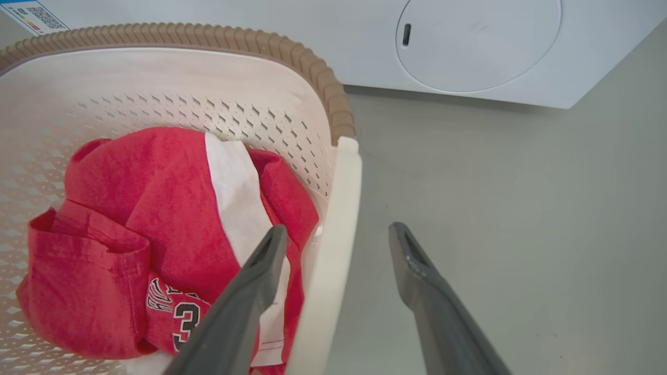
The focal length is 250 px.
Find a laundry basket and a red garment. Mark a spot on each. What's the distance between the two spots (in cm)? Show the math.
Laundry basket: pixel (98, 82), depth ≈ 17.9 cm
Red garment: pixel (135, 259), depth ≈ 17.4 cm
Difference across the image ≈ 13.4 cm
Depth difference = 17.9 - 17.4 = 0.5 cm
Straight-line distance = sqrt(difference across the image^2 + depth difference^2) = sqrt(13.4^2 + 0.5^2) = 13.4 cm
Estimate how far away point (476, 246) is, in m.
0.235
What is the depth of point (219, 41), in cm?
14.6
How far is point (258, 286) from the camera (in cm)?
7.7
